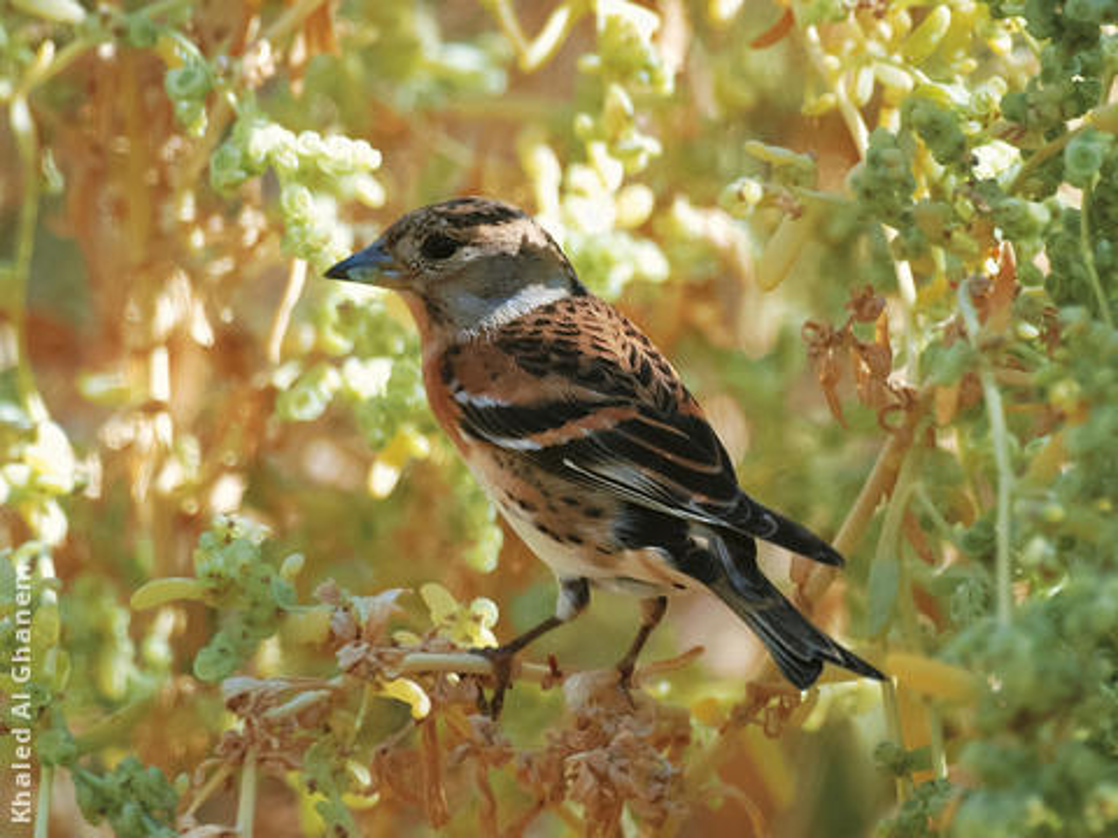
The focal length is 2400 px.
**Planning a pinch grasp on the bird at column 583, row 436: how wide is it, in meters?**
About 0.070 m.

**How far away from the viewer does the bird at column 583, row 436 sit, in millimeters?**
The depth is 477 mm.

